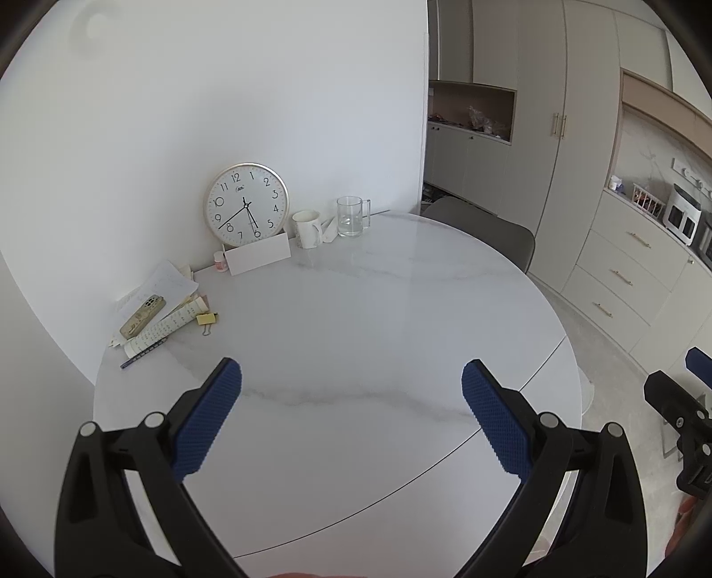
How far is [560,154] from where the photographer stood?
128.3 cm

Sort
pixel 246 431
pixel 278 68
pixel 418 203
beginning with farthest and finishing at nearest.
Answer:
pixel 418 203 > pixel 278 68 > pixel 246 431

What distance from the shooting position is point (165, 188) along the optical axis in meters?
0.598

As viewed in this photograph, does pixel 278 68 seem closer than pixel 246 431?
No

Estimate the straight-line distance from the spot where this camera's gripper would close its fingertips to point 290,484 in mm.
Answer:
363

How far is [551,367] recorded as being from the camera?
18.94 inches

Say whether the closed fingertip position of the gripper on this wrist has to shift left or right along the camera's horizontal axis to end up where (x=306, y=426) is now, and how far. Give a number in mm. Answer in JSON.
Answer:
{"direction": "left", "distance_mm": 75}

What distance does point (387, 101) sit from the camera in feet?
2.608

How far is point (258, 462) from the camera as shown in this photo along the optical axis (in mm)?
374

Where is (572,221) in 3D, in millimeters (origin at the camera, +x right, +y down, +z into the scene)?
(1566, -481, 1410)

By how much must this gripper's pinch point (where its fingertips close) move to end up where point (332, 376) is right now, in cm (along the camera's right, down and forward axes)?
(-3.5, 13.3, 37.9)

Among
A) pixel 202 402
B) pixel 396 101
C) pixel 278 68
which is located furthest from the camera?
pixel 396 101

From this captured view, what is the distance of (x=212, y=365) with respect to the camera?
1.718 feet

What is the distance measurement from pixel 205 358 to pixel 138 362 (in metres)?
0.209

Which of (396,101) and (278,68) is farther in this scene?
(396,101)

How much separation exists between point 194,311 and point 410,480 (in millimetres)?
598

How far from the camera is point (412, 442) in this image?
402 mm

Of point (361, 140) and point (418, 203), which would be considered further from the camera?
point (418, 203)

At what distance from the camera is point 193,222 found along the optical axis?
0.705 m

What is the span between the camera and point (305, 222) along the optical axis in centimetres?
78.7

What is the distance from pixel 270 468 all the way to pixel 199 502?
0.496ft

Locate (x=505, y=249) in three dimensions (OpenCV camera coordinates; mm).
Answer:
(524, -136, 814)

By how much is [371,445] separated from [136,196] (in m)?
0.827

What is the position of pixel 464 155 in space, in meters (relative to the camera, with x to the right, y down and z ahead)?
(1.007, -1.180, 2.052)

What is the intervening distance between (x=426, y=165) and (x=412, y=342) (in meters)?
2.471

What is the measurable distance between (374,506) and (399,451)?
10.6 centimetres

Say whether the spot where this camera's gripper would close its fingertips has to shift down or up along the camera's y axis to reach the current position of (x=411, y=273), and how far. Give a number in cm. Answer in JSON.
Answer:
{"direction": "up", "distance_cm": 8.0}
